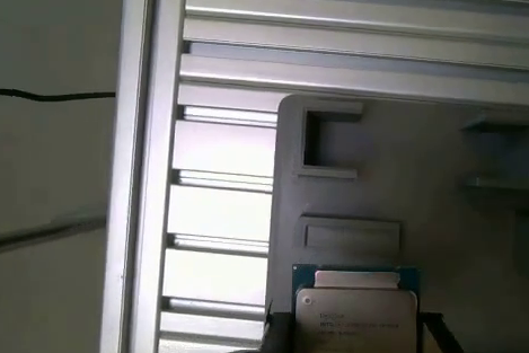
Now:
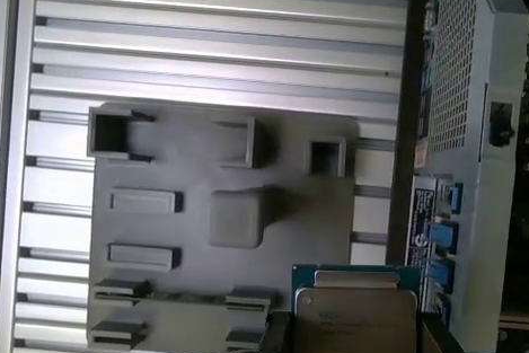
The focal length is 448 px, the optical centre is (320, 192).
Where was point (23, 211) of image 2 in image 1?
[166, 246]
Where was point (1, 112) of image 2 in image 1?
[138, 107]
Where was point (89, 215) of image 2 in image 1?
[264, 254]
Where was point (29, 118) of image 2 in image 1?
[177, 117]
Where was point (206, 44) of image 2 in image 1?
[433, 15]
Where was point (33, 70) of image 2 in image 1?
[183, 51]
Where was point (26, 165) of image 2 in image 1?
[171, 182]
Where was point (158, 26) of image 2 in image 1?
out of view
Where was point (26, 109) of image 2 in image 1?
[172, 105]
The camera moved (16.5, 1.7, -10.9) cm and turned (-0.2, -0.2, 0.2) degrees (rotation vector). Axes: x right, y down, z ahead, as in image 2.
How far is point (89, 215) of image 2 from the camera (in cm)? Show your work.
In image 1: (264, 254)
Lens distortion: small
With the camera's turn undone = (264, 254) rotated by (0.2, 0.2, -0.2) degrees = (266, 253)
Parallax in x = 266 − 89 = 177 px
Pixels from centre = 266 − 320 = -54 px
Depth = (focal length × move right − pixels from centre × move ahead) ÷ parallax = (448 × 16.5 − (-54) × (-10.9)) ÷ 177 = (7392 − 588.6) ÷ 177 = 6803.4 ÷ 177 = 38.4 cm
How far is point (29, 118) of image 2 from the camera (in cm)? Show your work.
In image 1: (177, 117)
Lens distortion: small
With the camera's turn undone = (177, 117) rotated by (0.2, 0.2, -0.2) degrees = (178, 116)
Parallax in x = 178 − 29 = 149 px
Pixels from centre = 178 − 320 = -142 px
Depth = (focal length × move right − pixels from centre × move ahead) ÷ parallax = (448 × 16.5 − (-142) × (-10.9)) ÷ 149 = (7392 − 1547.8) ÷ 149 = 5844.2 ÷ 149 = 39.2 cm
